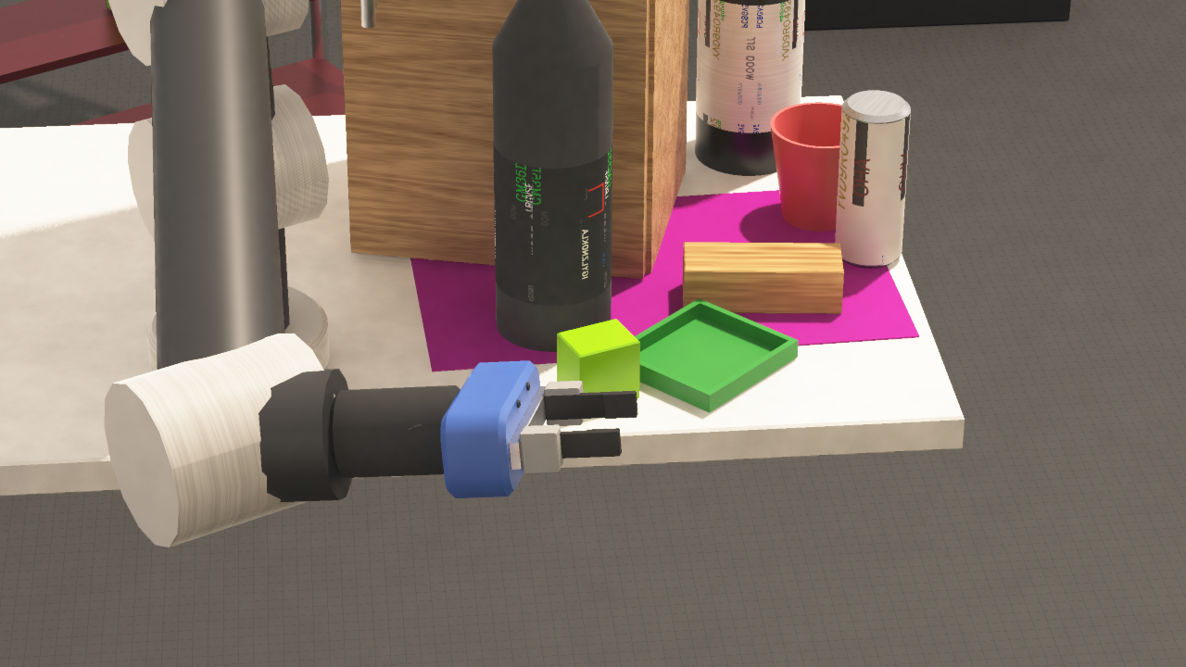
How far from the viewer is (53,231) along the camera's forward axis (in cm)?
246.2

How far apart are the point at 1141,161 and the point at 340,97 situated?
1.05 m

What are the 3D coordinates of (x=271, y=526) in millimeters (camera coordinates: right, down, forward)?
(-338, 203, 3218)

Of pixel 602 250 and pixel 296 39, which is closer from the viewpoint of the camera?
pixel 602 250

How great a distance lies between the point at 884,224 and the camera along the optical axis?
2.39 meters

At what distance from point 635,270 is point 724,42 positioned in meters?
0.23

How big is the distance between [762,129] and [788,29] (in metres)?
0.09

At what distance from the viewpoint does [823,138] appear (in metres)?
2.49

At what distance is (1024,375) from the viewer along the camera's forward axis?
3.49 metres

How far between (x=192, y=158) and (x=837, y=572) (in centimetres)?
135.2

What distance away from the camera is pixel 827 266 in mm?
2337

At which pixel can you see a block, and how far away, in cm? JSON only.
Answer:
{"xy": [764, 276], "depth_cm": 233.2}

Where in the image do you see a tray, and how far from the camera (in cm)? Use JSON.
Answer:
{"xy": [710, 354], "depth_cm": 229.0}

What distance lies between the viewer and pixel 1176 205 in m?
3.85

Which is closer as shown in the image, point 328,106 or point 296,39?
point 328,106

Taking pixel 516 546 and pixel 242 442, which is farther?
pixel 516 546

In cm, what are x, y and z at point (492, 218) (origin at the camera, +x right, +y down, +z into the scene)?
(-7.9, -9.0, 238.6)

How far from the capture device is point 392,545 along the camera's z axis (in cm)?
319.0

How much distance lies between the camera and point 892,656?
3.02 meters
